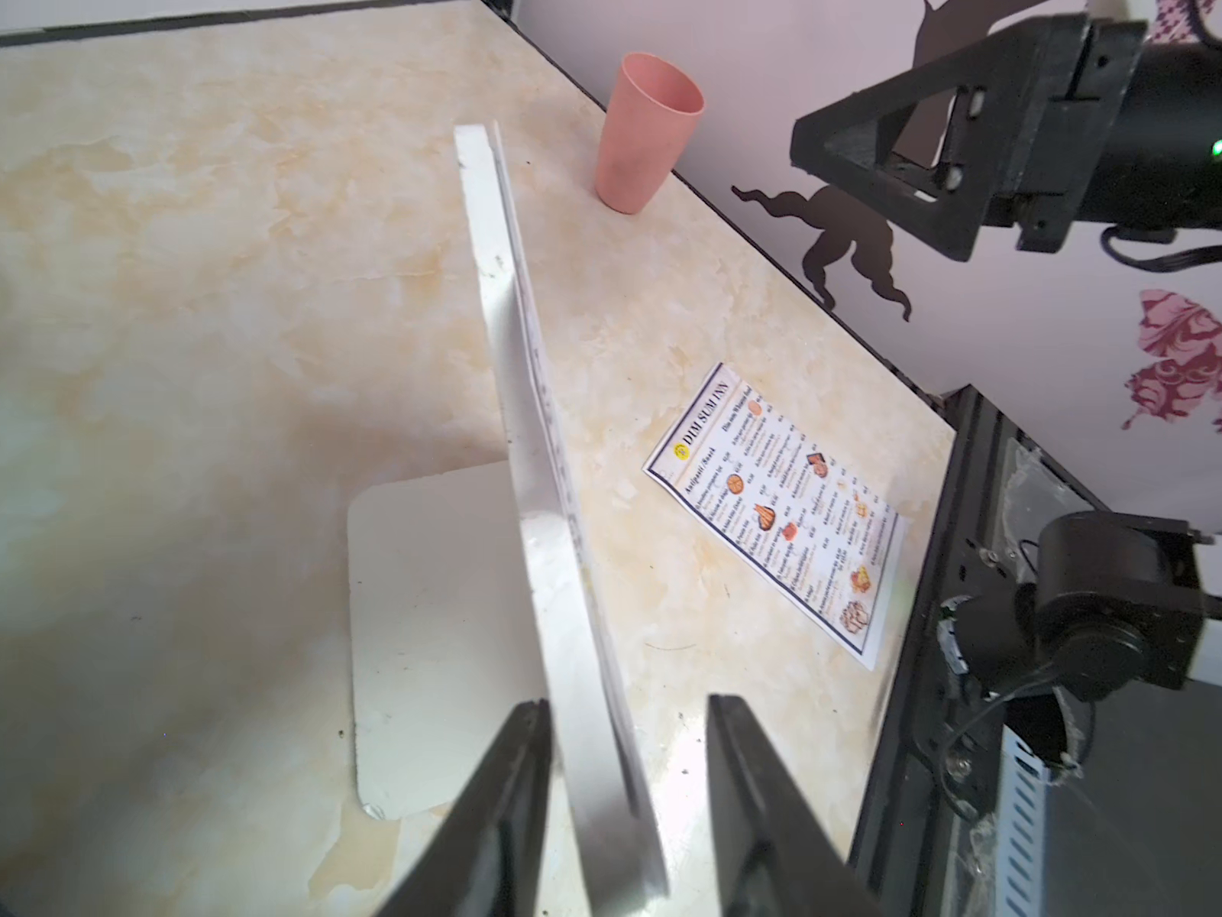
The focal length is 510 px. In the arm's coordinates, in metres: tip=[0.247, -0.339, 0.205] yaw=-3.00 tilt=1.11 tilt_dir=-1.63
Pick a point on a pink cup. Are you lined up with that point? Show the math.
Pink cup: pixel (655, 106)
Going straight down, the gripper lands at: (477, 782)
Error right in the image ≈ 0.057 m
Error up in the image ≈ 0.421 m
Image right, in the arm's axes = (cos(yaw), sin(yaw)) = (cos(-3.00), sin(-3.00)) = (-0.990, -0.141)
Image up, in the arm's axes = (-sin(yaw), cos(yaw)) = (0.141, -0.990)
Move = error right · image right + error up · image up = 0.057 · (-0.990, -0.141) + 0.421 · (0.141, -0.990) = (0.003, -0.425) m
Target = tip + move = (0.247, -0.339) + (0.003, -0.425) = (0.250, -0.764) m
Length of the move = √(0.003² + (-0.425)²) = 0.425 m
Lined up (within 0.02 m)? 0.425 ≥ 0.02, so no
